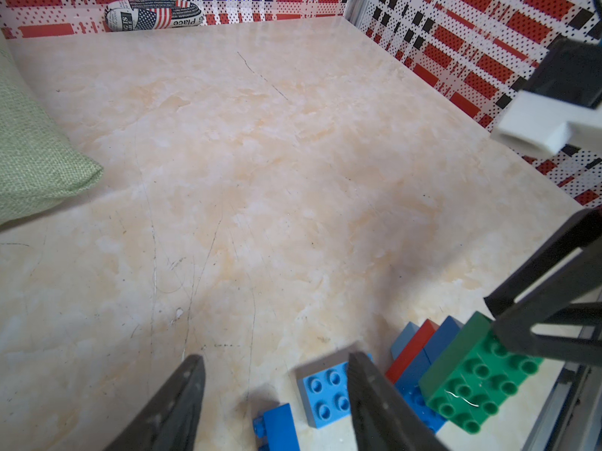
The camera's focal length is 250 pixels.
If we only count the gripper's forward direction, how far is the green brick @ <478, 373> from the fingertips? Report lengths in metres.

~0.031 m

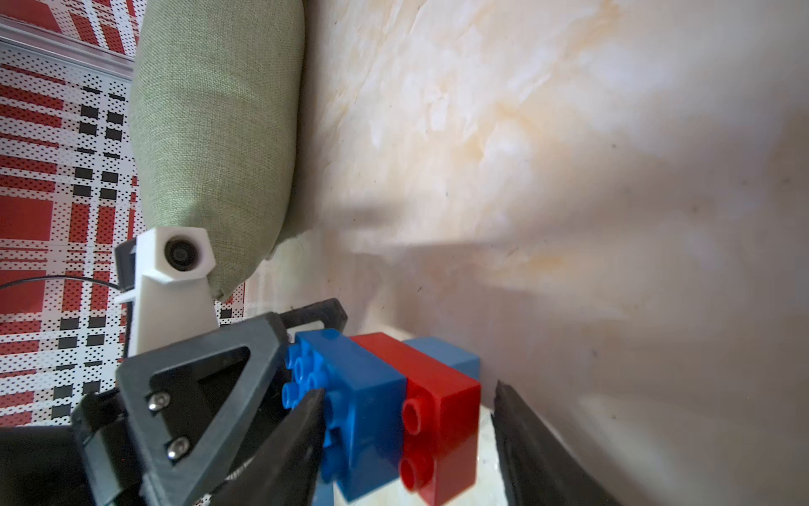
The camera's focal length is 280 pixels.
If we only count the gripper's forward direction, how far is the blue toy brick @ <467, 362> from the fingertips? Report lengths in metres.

~0.025 m

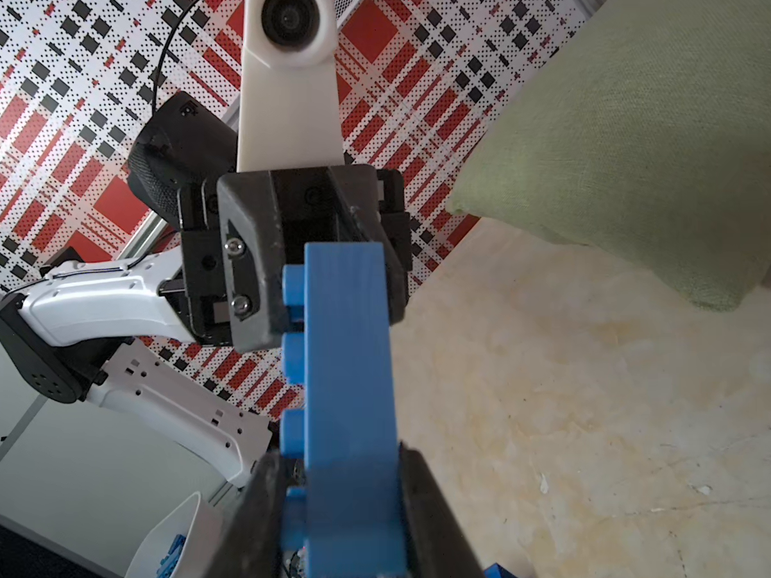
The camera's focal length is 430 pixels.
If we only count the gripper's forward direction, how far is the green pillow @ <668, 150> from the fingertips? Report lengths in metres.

~0.252 m

